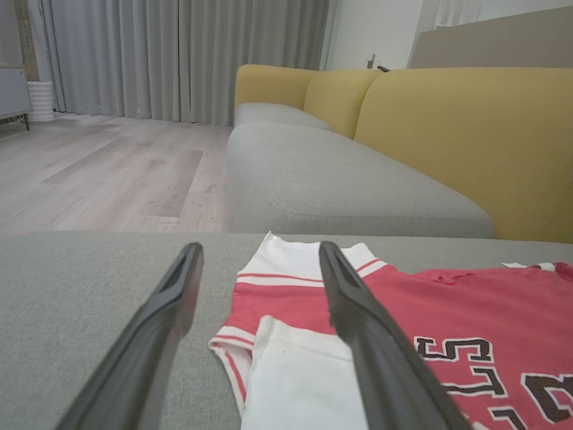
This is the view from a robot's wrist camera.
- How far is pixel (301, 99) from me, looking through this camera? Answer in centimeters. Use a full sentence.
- Relative to the camera, pixel (301, 99) sits at a depth of 267.9 cm.
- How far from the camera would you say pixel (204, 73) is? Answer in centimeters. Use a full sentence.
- The depth of pixel (204, 73) is 322.0 cm.
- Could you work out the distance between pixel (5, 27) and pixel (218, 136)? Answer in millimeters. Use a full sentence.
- The straight-line distance between pixel (5, 27) and pixel (218, 136) is 2000 mm.
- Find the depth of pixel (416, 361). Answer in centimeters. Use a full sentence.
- The distance between the lens and pixel (416, 361) is 6.4 cm.
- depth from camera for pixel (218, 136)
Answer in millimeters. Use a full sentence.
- Relative to the camera, pixel (218, 136) sits at a depth of 2827 mm.
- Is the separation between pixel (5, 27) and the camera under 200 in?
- Yes.
